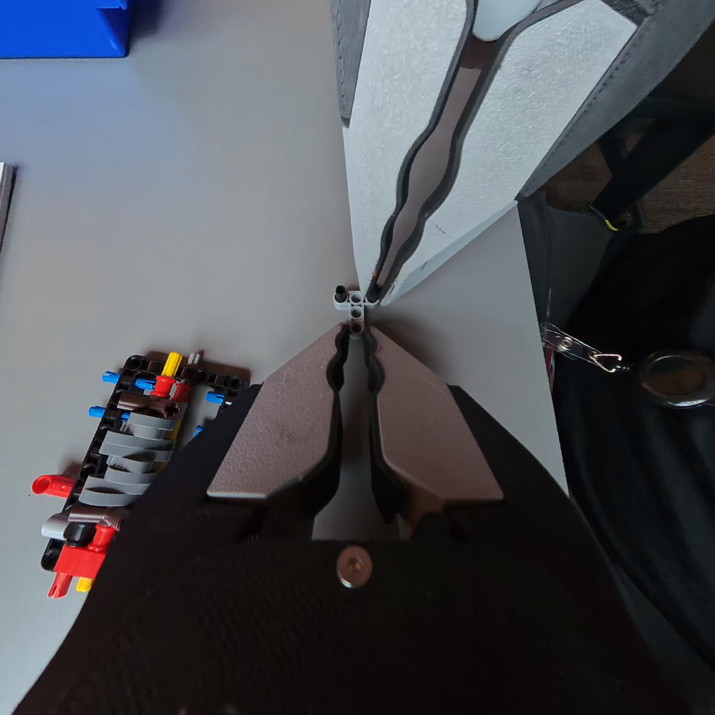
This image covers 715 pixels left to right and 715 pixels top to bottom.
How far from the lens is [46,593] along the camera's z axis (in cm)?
12.2

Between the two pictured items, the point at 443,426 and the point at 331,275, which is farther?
the point at 331,275

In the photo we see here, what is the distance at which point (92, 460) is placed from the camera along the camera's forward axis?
12.8 cm

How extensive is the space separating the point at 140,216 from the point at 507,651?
222mm

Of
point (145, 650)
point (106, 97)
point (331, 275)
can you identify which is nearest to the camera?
point (145, 650)

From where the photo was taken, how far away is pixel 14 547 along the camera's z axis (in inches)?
4.95

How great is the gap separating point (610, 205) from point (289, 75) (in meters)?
0.404

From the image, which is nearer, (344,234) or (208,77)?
(344,234)

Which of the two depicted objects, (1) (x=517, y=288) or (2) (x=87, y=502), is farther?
(1) (x=517, y=288)

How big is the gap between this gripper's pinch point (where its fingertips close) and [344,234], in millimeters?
57

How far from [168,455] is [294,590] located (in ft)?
0.321

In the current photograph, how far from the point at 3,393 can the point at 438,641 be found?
0.204 metres

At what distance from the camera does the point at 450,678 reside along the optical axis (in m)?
0.039

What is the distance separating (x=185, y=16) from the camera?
203 millimetres

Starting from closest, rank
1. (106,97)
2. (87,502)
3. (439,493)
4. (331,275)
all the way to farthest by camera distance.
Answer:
1. (439,493)
2. (87,502)
3. (331,275)
4. (106,97)

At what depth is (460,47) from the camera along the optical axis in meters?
0.077

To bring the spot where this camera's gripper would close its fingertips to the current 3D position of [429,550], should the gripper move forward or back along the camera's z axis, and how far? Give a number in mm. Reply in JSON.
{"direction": "back", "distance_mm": 101}

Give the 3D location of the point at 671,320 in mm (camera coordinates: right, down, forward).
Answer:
(190, -22, 181)

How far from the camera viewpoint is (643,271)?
0.747 ft

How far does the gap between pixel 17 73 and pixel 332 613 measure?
329mm

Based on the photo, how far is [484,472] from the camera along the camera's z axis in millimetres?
69

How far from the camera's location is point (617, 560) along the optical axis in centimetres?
22.1

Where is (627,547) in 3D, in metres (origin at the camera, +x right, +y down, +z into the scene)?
(0.185, 0.130, 0.205)

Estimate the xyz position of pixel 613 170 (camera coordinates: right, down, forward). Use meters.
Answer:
(0.723, -0.528, 0.846)

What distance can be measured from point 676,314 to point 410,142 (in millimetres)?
199

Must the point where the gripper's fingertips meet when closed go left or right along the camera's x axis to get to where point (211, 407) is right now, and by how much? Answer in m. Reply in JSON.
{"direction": "left", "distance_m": 0.069}

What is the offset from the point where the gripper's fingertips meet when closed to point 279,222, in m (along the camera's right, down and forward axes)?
(-0.043, -0.061, 0.016)
